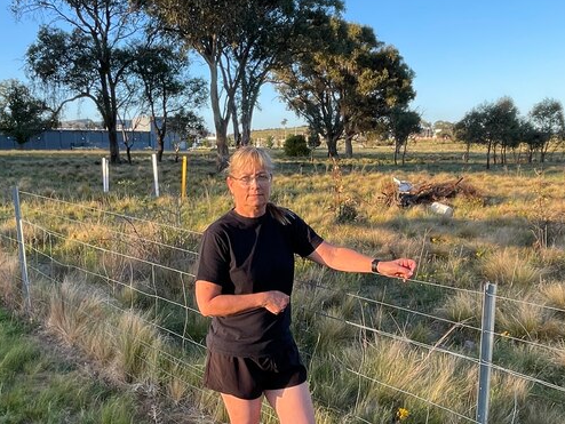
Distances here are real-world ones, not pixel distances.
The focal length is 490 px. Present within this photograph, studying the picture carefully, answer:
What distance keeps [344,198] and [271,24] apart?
11335 mm

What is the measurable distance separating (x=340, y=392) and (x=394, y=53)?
36.4 meters

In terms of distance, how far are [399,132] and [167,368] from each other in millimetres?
34009

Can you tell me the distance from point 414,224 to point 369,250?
2810mm

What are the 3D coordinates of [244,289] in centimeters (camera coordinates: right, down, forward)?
(-17, 33, 206)

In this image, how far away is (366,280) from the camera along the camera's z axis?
6858mm

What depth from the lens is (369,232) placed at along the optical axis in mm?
8816

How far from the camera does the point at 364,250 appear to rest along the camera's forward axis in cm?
780

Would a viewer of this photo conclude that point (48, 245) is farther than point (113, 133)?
No

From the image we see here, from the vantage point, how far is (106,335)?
4.13 m

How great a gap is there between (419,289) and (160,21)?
60.8 ft

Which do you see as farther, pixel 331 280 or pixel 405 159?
pixel 405 159

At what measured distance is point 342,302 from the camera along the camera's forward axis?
5353 millimetres

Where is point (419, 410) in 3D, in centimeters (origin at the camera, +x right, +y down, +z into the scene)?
(92, 136, 340)

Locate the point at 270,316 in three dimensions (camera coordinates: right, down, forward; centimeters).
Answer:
(-6, 45, 211)

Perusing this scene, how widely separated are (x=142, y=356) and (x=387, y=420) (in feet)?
6.37

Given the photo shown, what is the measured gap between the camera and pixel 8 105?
47243mm

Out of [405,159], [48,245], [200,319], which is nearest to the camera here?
[200,319]

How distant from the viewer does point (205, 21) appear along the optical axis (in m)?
19.2

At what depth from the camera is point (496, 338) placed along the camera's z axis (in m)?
4.97

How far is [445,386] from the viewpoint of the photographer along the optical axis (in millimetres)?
3501

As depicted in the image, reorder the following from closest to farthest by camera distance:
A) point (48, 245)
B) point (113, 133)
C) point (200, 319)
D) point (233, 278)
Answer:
point (233, 278)
point (200, 319)
point (48, 245)
point (113, 133)

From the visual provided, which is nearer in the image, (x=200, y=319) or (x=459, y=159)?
(x=200, y=319)
